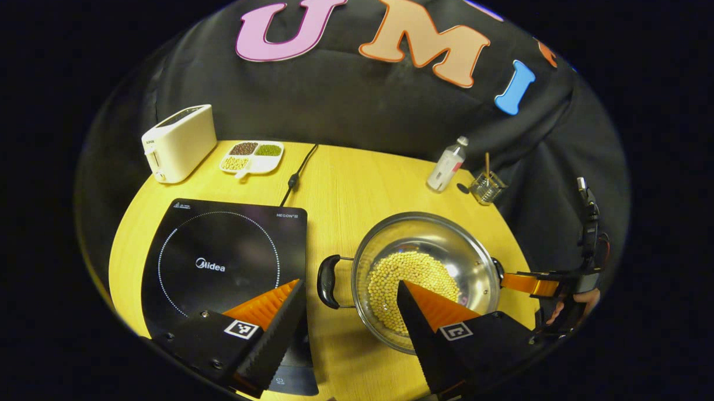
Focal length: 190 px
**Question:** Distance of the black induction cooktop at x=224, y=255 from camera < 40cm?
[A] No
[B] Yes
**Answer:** B

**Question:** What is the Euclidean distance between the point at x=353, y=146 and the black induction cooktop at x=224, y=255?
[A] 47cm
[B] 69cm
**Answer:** A

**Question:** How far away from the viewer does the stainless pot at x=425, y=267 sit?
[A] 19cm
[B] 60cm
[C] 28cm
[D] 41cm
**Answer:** C

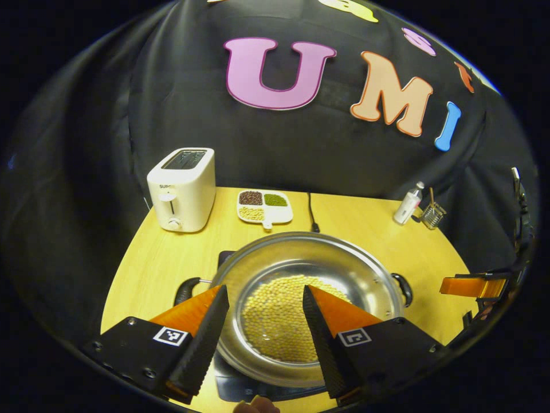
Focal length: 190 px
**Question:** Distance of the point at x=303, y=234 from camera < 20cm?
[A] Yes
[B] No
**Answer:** B

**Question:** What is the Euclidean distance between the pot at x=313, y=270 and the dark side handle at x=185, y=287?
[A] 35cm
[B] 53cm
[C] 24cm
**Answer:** C

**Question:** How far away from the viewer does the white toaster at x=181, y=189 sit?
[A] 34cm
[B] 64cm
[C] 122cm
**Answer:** A

